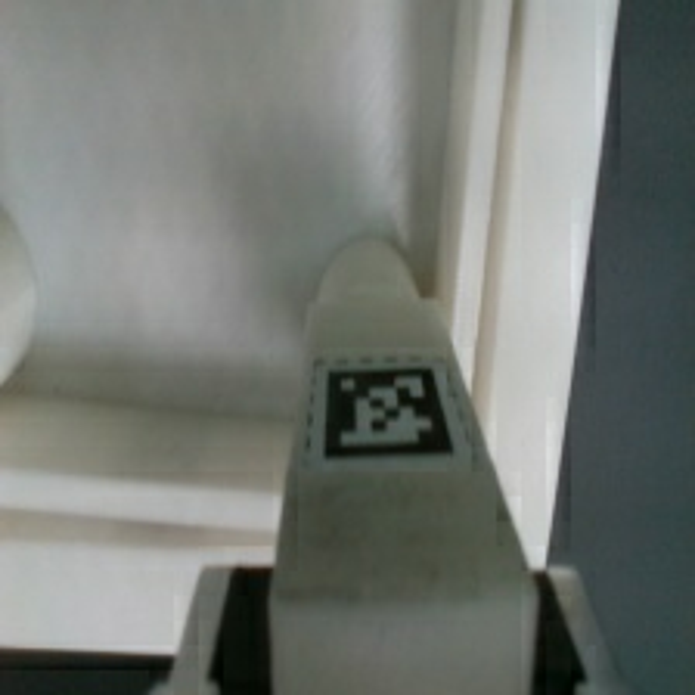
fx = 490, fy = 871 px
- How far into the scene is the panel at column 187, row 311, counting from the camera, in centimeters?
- about 14.9 cm
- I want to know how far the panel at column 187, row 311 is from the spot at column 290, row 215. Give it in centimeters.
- about 3.6 cm
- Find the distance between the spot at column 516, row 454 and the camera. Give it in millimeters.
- about 130 mm
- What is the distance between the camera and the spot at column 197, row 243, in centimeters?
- about 14.5 cm
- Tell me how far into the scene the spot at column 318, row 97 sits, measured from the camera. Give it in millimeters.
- about 138 mm
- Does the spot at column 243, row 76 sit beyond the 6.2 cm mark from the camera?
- yes
